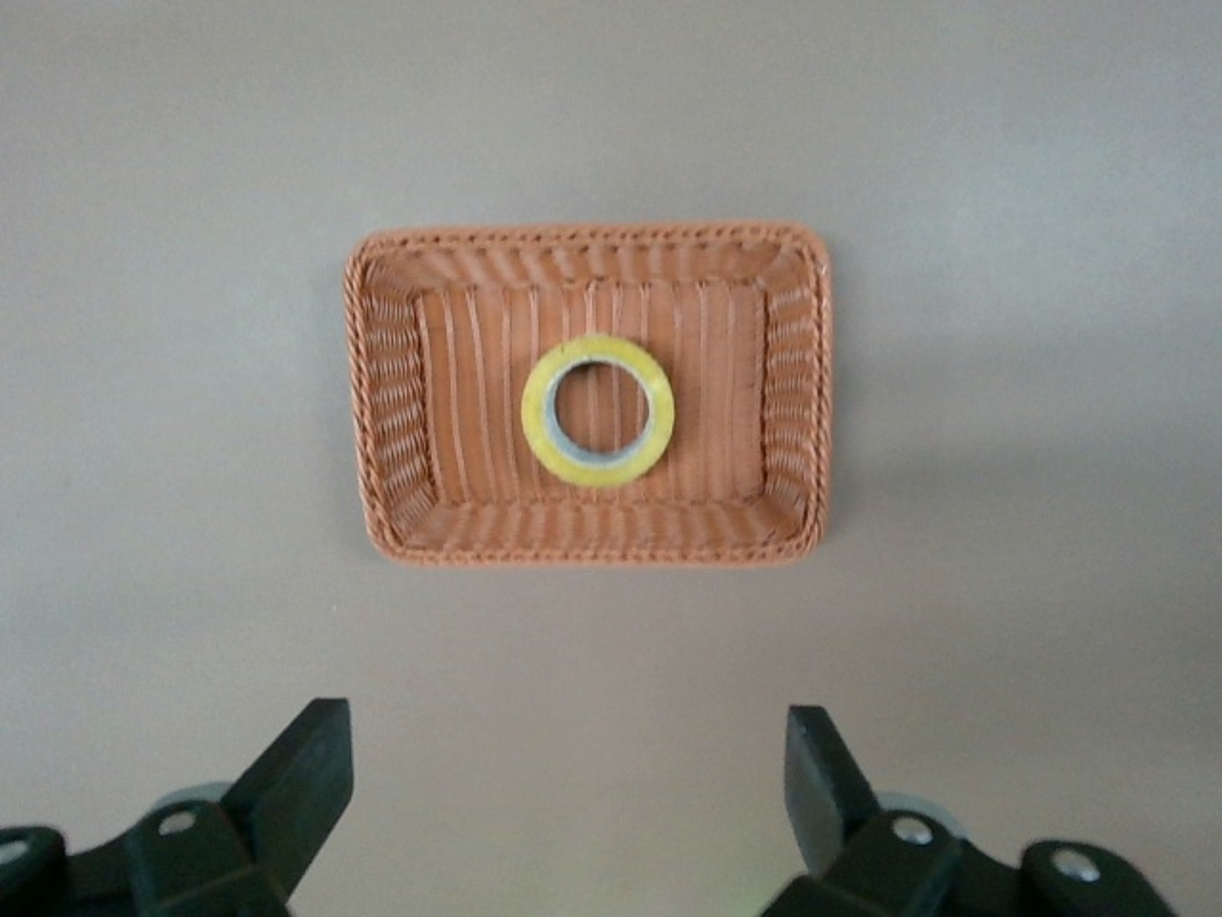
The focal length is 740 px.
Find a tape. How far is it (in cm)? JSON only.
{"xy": [579, 467], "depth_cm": 56.0}
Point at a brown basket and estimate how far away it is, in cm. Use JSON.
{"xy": [455, 310], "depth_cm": 58.3}
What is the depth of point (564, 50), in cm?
54.5
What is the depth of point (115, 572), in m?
0.628
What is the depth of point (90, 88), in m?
0.561
